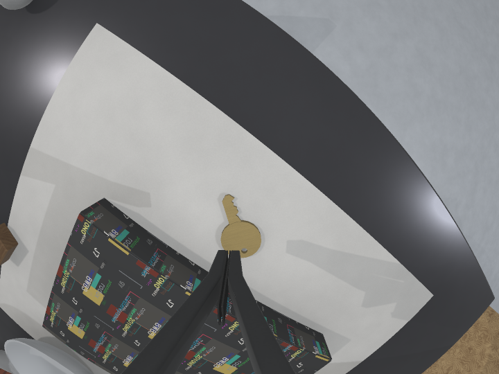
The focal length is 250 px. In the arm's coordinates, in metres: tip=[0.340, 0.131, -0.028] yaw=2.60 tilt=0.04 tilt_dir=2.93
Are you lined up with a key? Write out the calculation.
Key: pixel (239, 231)
Where the gripper would land: (231, 226)
Gap right in the picture: about 0.004 m
Gap up in the picture: about -0.003 m
Picture right, in the arm's axes = (cos(yaw), sin(yaw)) = (cos(2.60), sin(2.60)) = (-0.857, 0.516)
Picture up, in the arm's axes = (-sin(yaw), cos(yaw)) = (-0.516, -0.857)
Move = gap right * picture right + gap up * picture up = 0.004 * (-0.857, 0.516) + (-0.003) * (-0.516, -0.857) = (-0.002, 0.005) m
Goal = tip + move = (0.340, 0.131) + (-0.002, 0.005) = (0.338, 0.136) m
Distance to move = sqrt((-0.002)^2 + 0.005^2) = 0.005 m
Lined up (within 0.02 m)? 0.005 < 0.02, so yes
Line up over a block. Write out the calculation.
Block: pixel (6, 244)
Where the gripper would land: (231, 226)
Gap right in the picture: about -0.206 m
Gap up in the picture: about -0.022 m
Picture right, in the arm's axes = (cos(yaw), sin(yaw)) = (cos(2.60), sin(2.60)) = (-0.857, 0.516)
Picture up, in the arm's axes = (-sin(yaw), cos(yaw)) = (-0.516, -0.857)
Move = gap right * picture right + gap up * picture up = -0.206 * (-0.857, 0.516) + (-0.022) * (-0.516, -0.857) = (0.188, -0.087) m
Goal = tip + move = (0.340, 0.131) + (0.188, -0.087) = (0.528, 0.044) m
Distance to move = sqrt(0.188^2 + (-0.087)^2) = 0.207 m
Lined up before moving (within 0.02 m)? 0.207 >= 0.02, so no
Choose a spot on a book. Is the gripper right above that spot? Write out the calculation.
Book: pixel (141, 293)
Where the gripper would land: (231, 226)
Gap right in the picture: about -0.057 m
Gap up in the picture: about -0.035 m
Picture right, in the arm's axes = (cos(yaw), sin(yaw)) = (cos(2.60), sin(2.60)) = (-0.857, 0.516)
Picture up, in the arm's axes = (-sin(yaw), cos(yaw)) = (-0.516, -0.857)
Move = gap right * picture right + gap up * picture up = -0.057 * (-0.857, 0.516) + (-0.035) * (-0.516, -0.857) = (0.067, 0.001) m
Goal = tip + move = (0.340, 0.131) + (0.067, 0.001) = (0.407, 0.132) m
Distance to move = sqrt(0.067^2 + 0.001^2) = 0.067 m
Lined up (within 0.02 m)? 0.067 >= 0.02, so no
